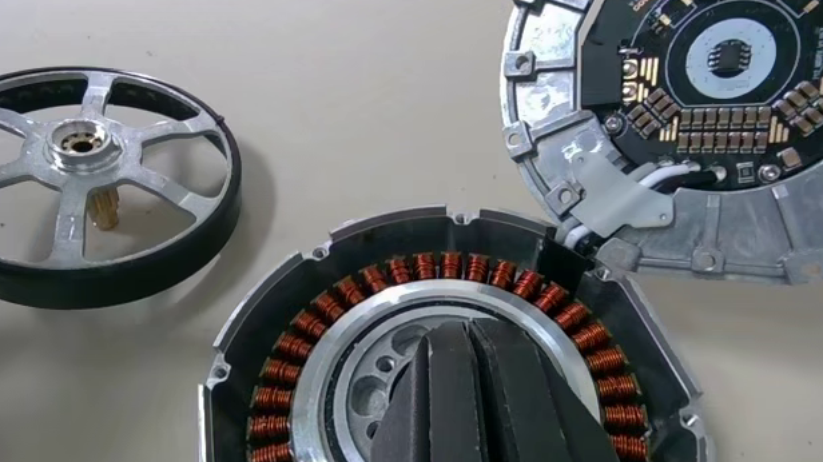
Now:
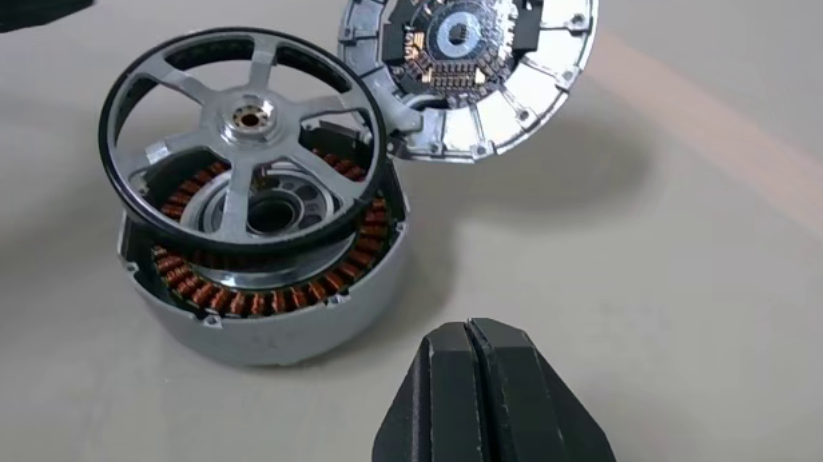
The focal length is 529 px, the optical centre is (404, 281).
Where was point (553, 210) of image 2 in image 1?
out of view
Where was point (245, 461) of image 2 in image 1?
out of view
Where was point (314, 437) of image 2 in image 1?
out of view
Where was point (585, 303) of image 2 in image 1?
out of view
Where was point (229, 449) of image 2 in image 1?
out of view
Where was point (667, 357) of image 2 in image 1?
out of view
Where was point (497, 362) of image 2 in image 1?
on the gripper
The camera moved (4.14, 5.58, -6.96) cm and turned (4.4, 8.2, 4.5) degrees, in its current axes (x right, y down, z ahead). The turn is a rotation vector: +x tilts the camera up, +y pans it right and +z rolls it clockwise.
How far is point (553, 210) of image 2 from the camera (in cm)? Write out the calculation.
Same point in image 1: out of view, so can't triangulate
Depth by eye ≈ 21.3 cm
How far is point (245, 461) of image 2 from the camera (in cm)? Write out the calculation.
Same point in image 1: out of view, so can't triangulate
Depth by eye ≈ 15.3 cm
